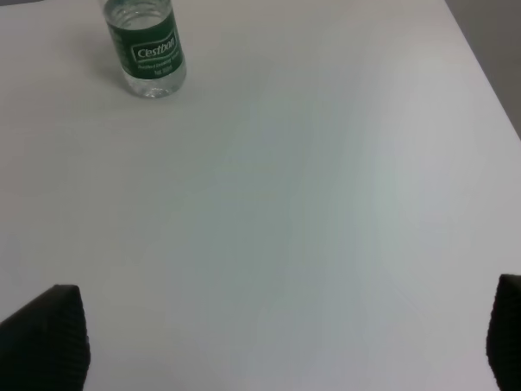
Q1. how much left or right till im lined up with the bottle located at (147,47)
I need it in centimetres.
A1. 10.0 cm left

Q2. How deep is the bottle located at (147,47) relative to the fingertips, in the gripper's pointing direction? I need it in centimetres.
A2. roughly 36.0 cm

